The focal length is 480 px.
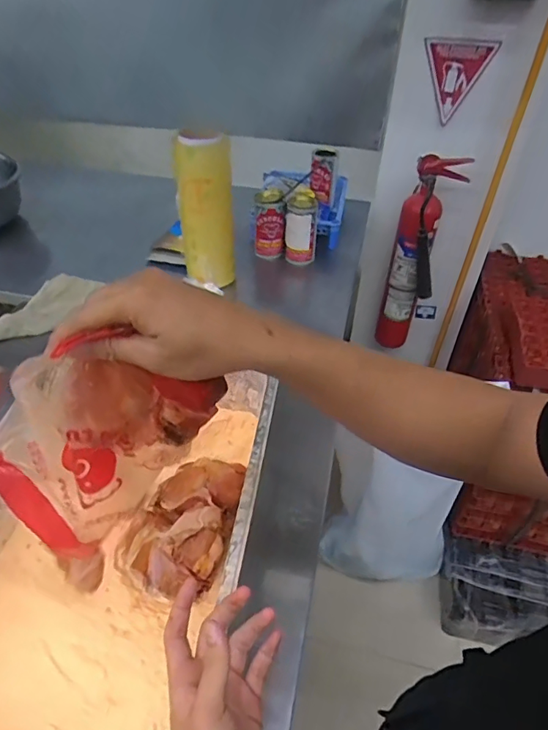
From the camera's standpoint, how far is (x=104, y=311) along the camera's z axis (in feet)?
1.010

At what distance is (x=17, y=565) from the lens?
0.580m

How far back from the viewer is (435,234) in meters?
1.455

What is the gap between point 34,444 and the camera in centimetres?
41.4

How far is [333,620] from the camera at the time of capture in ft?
4.660

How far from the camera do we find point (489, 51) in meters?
1.015

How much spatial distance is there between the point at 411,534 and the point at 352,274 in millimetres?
736

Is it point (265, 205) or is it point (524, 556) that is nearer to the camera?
point (265, 205)

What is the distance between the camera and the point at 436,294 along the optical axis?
5.480 ft

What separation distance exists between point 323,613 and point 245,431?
3.092 feet

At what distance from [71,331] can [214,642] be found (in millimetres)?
248

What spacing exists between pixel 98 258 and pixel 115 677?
3.588 feet

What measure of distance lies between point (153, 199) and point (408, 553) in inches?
47.69

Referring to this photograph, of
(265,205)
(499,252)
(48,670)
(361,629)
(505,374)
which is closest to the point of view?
(48,670)

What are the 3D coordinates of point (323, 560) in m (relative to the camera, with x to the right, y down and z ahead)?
(0.156, 0.613, 1.496)

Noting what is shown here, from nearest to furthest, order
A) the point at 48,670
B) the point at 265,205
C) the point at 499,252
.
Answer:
the point at 48,670 < the point at 265,205 < the point at 499,252

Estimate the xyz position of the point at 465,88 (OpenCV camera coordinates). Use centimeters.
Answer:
(45.6, -65.7, 113.5)

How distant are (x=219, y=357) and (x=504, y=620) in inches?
52.86

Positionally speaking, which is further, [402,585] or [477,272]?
[477,272]

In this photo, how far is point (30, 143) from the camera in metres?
1.234

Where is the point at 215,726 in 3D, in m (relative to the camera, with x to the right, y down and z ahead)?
(-0.039, 0.242, 0.320)

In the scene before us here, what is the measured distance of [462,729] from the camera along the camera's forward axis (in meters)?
0.370

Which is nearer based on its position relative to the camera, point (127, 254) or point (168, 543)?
point (168, 543)
